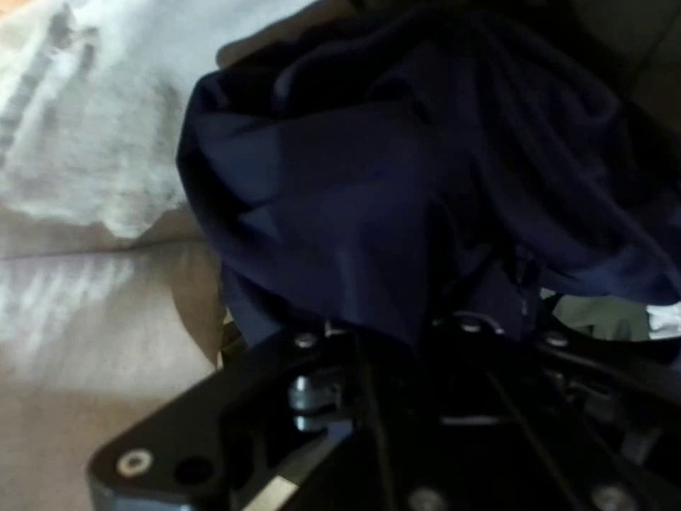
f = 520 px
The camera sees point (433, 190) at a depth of 0.132m.
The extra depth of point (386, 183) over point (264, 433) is 0.023m.
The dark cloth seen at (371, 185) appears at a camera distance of 0.131m.
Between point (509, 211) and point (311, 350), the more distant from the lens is point (509, 211).
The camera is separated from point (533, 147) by 0.141m.
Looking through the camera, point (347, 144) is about 0.134m away.
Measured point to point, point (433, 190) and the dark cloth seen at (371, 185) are 0.016m apart.
